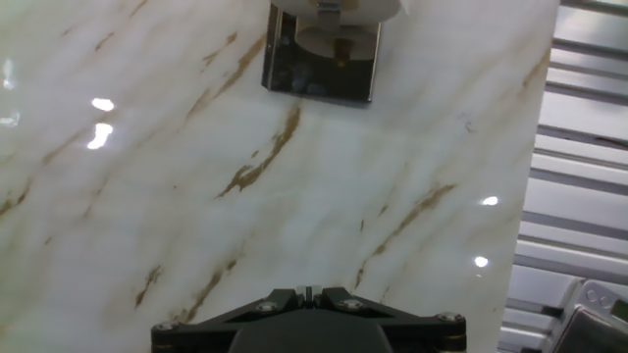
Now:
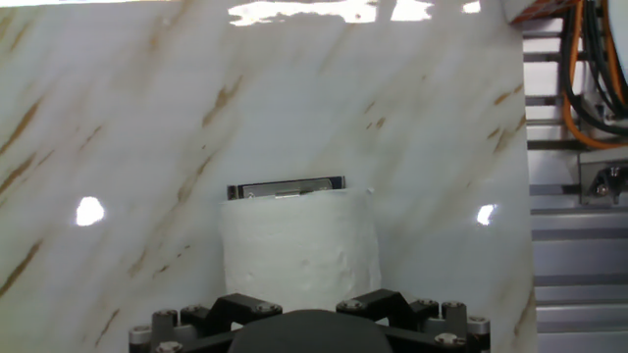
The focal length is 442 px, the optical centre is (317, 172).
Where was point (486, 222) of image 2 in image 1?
out of view
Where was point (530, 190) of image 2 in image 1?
out of view
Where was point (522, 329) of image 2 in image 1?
[531, 82]
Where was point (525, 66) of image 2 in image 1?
out of view
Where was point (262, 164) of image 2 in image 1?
out of view
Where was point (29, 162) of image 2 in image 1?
out of view
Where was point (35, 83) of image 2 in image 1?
out of view
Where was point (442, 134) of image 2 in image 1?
out of view
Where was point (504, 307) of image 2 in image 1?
[519, 58]
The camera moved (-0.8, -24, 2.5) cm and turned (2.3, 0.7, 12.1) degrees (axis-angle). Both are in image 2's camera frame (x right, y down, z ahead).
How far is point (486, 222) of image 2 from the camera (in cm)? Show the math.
Match in image 1: out of view, so can't triangulate
Estimated depth ≈ 38.9 cm
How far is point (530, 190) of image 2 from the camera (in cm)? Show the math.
Match in image 1: out of view, so can't triangulate
Estimated depth ≈ 39.1 cm
